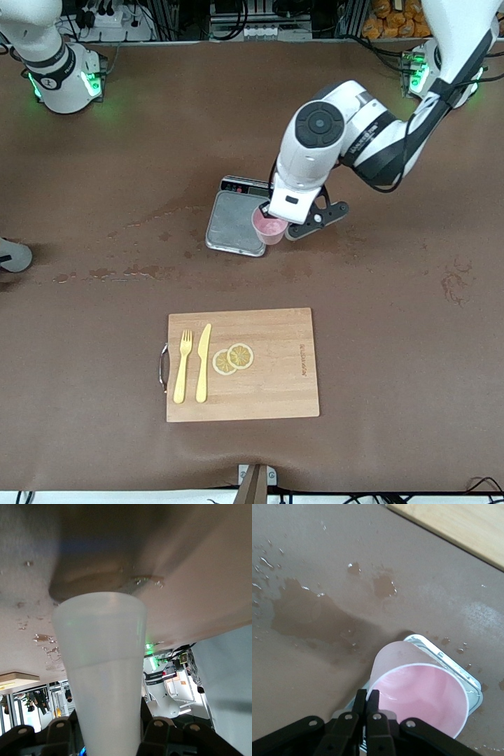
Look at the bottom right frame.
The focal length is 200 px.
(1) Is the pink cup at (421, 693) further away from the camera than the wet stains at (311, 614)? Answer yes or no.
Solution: no
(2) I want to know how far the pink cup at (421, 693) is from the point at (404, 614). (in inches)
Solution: I'd say 4.8 in.
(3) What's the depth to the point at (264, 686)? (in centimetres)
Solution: Looks like 31.8 cm.
